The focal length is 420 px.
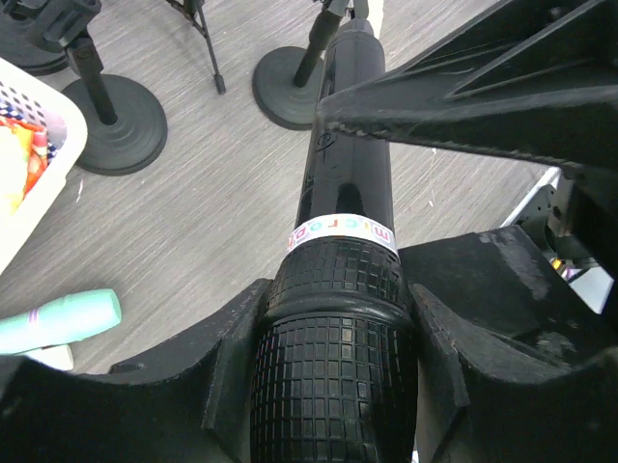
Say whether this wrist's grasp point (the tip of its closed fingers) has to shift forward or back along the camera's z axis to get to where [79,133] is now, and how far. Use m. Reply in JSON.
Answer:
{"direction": "forward", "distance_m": 0.219}

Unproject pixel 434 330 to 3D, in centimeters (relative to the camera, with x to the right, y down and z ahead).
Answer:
(2.8, 2.2, 9.1)

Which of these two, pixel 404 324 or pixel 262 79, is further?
pixel 262 79

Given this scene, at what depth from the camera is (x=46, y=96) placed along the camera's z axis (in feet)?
1.201

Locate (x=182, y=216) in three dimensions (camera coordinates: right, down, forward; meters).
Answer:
(-0.139, -0.017, 0.479)

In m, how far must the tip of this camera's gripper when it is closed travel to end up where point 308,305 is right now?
0.049

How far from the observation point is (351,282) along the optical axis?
4.15 inches

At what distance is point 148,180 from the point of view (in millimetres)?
476

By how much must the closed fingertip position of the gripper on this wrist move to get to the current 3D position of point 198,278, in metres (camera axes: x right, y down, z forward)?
(-0.131, 0.033, 0.323)

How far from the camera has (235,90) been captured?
51.9 cm

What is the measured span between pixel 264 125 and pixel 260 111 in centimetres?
1.9

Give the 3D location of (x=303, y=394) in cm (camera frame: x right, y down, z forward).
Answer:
(-0.1, 3.5, 8.9)

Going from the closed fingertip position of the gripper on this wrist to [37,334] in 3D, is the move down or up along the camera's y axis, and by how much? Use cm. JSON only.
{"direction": "down", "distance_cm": 7.4}

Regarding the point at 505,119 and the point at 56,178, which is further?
the point at 56,178

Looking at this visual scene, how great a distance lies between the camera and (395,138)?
0.111m

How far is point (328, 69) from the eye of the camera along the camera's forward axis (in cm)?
19.0

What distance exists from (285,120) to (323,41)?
11.6cm

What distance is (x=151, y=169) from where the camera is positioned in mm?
479

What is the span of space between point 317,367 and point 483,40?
0.344ft

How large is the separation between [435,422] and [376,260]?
0.144 ft

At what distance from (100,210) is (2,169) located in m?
0.104

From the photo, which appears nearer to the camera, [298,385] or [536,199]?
[298,385]

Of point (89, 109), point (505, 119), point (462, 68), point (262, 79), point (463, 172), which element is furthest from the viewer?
point (463, 172)

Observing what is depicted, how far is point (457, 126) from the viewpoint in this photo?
3.88 inches

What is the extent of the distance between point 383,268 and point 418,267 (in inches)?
2.15

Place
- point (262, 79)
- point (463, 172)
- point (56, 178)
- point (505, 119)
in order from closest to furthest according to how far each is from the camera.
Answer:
point (505, 119) < point (56, 178) < point (262, 79) < point (463, 172)

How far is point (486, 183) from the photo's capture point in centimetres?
59.6
